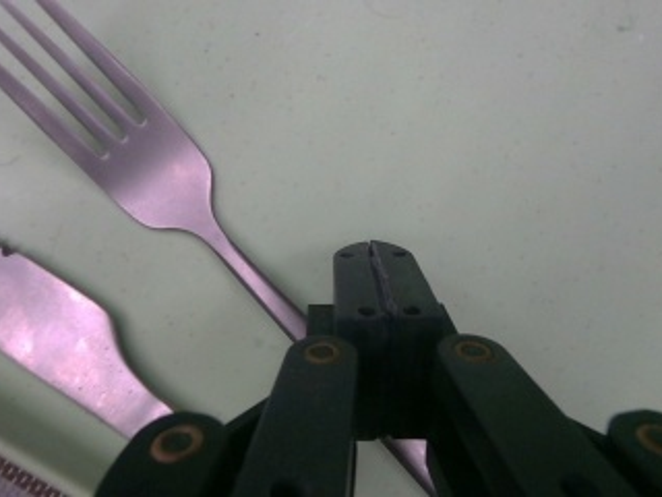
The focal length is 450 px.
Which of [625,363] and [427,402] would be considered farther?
[625,363]

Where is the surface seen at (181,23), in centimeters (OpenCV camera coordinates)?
(-3.9, -5.9, 11.7)

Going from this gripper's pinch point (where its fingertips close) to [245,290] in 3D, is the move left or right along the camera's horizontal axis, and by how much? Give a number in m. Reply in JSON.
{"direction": "left", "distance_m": 0.032}

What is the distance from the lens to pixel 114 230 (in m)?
0.112

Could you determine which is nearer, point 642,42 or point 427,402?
point 427,402

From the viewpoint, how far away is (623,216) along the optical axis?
120 mm

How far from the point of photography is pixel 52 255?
11.1 cm

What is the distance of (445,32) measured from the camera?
0.395 ft

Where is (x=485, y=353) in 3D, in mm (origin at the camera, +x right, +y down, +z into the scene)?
(24, 16, 70)

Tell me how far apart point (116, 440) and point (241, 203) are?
0.065 meters

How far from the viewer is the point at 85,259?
11.2 centimetres

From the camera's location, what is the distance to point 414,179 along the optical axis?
0.117 meters

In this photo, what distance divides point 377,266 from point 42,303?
82 millimetres

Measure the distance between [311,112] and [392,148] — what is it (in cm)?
2.3

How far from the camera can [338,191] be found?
0.116 m

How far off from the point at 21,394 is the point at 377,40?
12.6 centimetres

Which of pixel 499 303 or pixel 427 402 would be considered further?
pixel 499 303

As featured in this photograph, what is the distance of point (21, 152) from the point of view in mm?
113

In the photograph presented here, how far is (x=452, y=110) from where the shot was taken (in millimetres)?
119

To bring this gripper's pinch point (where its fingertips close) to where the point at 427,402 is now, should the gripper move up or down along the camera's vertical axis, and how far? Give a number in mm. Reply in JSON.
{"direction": "down", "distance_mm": 19}

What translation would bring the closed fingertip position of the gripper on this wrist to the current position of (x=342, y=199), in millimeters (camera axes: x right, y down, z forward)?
(-7, -20, 2)

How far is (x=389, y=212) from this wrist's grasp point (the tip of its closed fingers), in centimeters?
1.8

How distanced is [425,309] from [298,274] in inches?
1.77

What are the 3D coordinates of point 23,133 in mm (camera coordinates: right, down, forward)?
(-78, -29, 113)

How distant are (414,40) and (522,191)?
5.0cm
